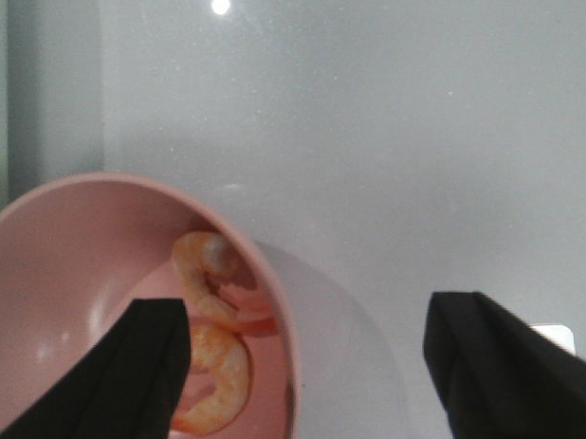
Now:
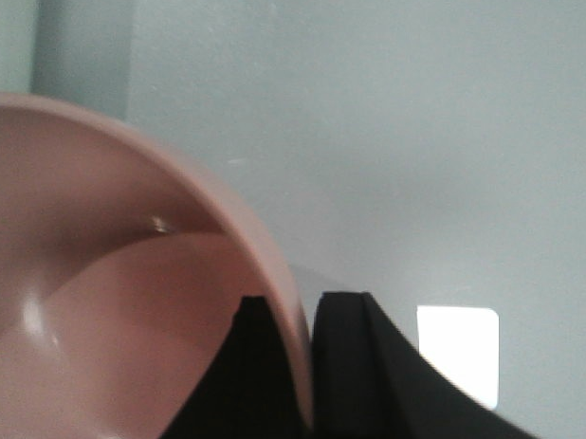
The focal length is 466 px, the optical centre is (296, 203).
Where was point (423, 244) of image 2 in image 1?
[404, 302]
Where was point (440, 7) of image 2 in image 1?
[394, 53]
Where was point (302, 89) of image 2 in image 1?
[264, 153]
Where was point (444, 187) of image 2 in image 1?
[419, 239]
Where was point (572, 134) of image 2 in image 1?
[552, 169]
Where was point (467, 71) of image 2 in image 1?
[430, 116]
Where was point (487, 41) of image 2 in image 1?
[447, 82]
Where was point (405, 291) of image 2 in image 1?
[391, 354]
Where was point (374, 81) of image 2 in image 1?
[334, 136]
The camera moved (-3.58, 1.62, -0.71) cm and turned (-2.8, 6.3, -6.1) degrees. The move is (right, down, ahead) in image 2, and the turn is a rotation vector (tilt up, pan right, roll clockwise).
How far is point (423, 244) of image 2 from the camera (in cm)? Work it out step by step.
Match in image 1: (404, 302)
Lens distortion: small
Corrected for the turn = (404, 302) rotated by (2.8, -6.3, 6.1) degrees = (341, 285)
Disparity in x = 341 − 423 = -82 px
Pixels from centre = 341 − 296 = 45 px
Depth = (focal length × move right − pixels from centre × move ahead) / disparity = (466 × (-3.58) − 45 × (-0.71)) / (-82) = (-1668.28 − (-31.95)) / (-82) = -1636.33 / (-82) = 20.0 cm
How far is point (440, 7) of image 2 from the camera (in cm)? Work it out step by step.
Match in image 1: (394, 53)
Lens distortion: small
Corrected for the turn = (394, 53) rotated by (2.8, -6.3, 6.1) degrees = (359, 39)
Disparity in x = 359 − 440 = -81 px
Pixels from centre = 359 − 296 = 63 px
Depth = (focal length × move right − pixels from centre × move ahead) / disparity = (466 × (-3.58) − 63 × (-0.71)) / (-81) = (-1668.28 − (-44.73)) / (-81) = -1623.55 / (-81) = 20.0 cm
